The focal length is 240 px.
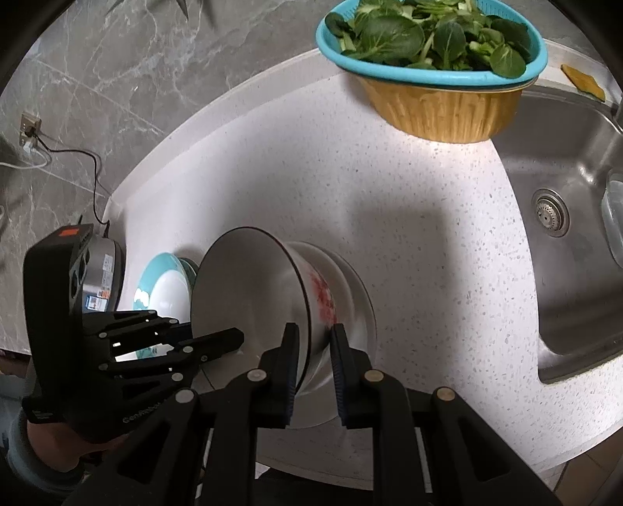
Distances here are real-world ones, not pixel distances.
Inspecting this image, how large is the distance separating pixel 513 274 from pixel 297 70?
0.422 meters

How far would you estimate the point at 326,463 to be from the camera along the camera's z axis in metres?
0.189

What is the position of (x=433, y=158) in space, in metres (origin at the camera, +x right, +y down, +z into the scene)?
(0.131, -0.120, 0.211)

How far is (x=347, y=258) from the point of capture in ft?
0.765

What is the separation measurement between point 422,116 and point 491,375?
0.251m

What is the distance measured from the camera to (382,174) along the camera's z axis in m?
0.234

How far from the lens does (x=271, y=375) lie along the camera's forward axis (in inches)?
3.12

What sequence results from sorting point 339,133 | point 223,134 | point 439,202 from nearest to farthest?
point 439,202 → point 339,133 → point 223,134

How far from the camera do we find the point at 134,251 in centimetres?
47.6

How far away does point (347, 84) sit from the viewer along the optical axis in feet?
0.945

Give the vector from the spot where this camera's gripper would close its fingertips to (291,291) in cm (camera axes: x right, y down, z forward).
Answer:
(-1.7, -2.0, 5.3)

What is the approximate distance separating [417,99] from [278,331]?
23.7 centimetres

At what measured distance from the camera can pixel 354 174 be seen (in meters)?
0.249

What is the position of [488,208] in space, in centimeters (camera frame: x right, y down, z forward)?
(17.1, -5.9, 17.7)

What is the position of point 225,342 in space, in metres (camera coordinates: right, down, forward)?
(-0.061, 0.051, 0.155)

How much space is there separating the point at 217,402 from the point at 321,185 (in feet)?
0.820

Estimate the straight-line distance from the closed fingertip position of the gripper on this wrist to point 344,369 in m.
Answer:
0.047

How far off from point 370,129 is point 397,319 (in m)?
0.226

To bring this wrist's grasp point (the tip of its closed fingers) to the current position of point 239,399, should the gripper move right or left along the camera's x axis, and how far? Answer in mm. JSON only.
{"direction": "left", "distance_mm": 24}

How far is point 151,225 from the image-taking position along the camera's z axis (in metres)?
0.451

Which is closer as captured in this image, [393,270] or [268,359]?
[268,359]

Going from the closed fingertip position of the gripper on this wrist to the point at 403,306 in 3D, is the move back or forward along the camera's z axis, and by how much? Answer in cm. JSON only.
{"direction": "forward", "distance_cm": 7.0}

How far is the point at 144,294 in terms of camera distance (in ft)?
1.121

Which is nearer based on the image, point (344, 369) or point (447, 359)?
point (344, 369)

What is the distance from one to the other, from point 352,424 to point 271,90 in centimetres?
47.0

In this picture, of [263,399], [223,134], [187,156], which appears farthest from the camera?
[187,156]

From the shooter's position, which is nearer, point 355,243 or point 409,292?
point 409,292
